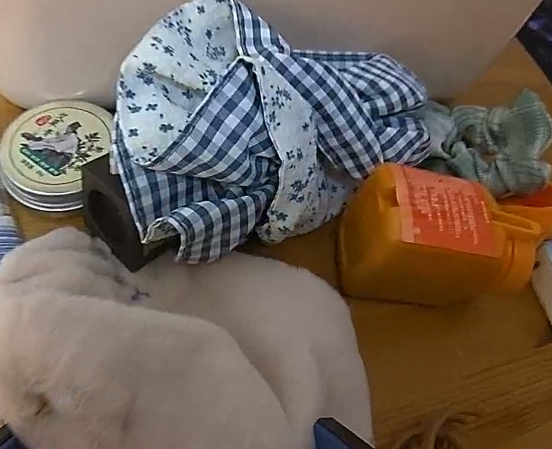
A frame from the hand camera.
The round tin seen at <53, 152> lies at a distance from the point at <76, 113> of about 23 mm.
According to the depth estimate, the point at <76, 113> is 213 mm from the camera.
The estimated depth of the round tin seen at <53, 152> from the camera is 200 mm.
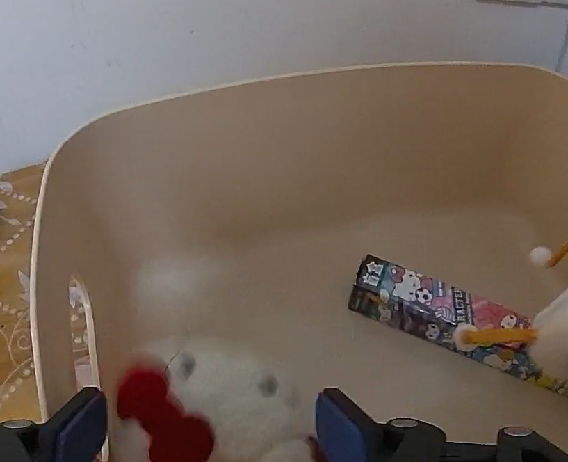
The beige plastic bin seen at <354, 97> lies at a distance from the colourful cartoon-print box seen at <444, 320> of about 124 mm.
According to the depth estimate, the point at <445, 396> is 263 mm from the camera.
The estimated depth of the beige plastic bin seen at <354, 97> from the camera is 256 mm.
